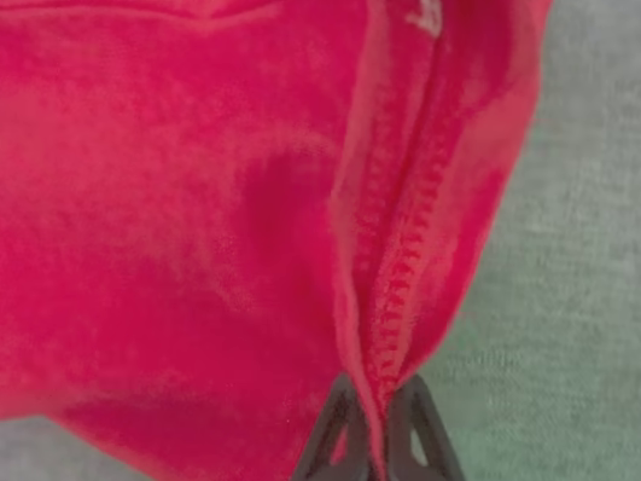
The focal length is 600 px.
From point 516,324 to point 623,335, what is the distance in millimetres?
23

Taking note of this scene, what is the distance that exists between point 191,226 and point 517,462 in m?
0.081

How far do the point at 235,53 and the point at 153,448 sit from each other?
79mm

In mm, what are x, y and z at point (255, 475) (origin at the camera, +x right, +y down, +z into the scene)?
(-13, 46, 114)

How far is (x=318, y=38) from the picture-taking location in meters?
0.120

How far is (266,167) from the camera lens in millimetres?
117

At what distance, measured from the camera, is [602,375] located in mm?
119

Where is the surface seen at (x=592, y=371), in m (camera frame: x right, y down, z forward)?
(0.057, 0.027, 0.119)

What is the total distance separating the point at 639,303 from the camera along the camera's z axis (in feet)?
0.397

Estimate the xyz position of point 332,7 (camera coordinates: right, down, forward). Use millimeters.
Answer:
(2, -45, 120)

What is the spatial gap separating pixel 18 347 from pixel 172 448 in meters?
0.036

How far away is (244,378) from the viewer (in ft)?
0.378

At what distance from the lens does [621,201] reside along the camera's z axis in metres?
0.124

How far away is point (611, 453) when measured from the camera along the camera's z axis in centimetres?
11.7

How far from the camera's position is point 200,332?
0.382ft

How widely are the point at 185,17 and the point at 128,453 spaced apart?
0.285ft

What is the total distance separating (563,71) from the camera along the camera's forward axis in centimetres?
12.8

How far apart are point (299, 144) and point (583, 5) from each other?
7.1 cm
